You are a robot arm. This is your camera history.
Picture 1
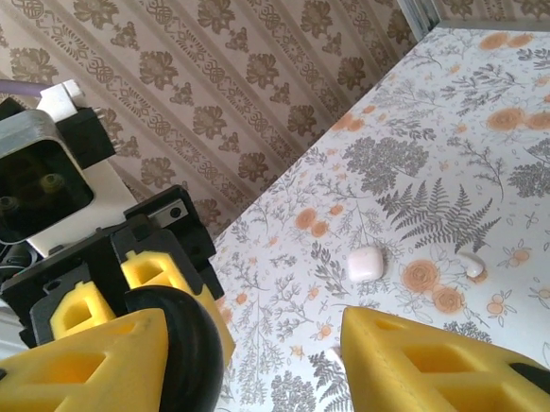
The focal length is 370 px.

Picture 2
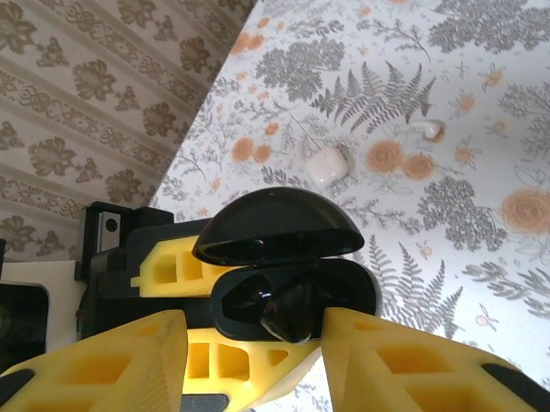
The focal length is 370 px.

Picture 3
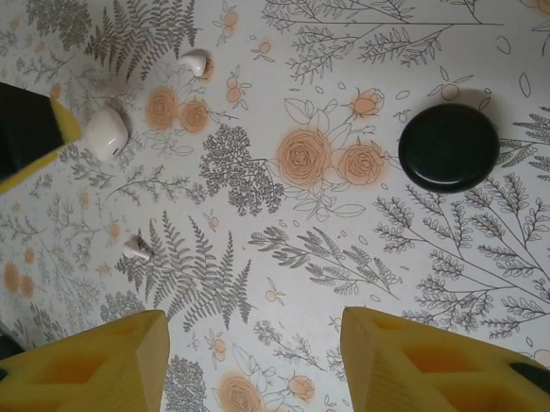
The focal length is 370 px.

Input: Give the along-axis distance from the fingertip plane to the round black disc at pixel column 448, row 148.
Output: 114 mm.
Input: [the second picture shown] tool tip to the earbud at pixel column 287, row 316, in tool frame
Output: 8 mm to the right, 4 mm up, 0 mm back.
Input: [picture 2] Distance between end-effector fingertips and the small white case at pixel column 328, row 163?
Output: 362 mm.
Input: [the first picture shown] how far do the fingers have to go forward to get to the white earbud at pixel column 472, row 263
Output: 239 mm.
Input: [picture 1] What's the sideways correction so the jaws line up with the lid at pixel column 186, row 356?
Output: 17 mm to the left.
